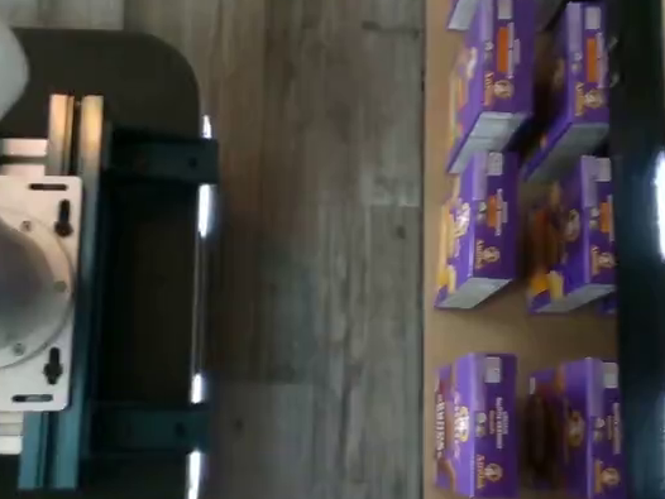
What is the depth value of point x=567, y=485? Measure in centimetres.
Answer:
78.7 cm
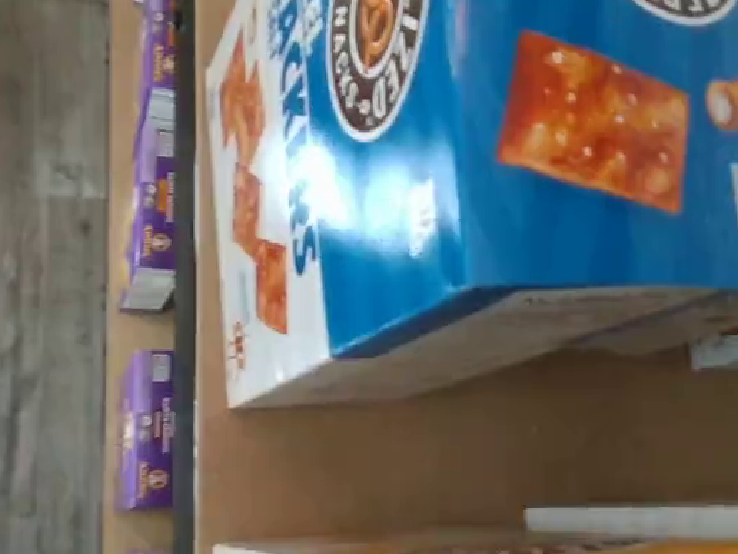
What is the depth value of point x=562, y=361? Measure in centimetres.
Answer:
38.6 cm
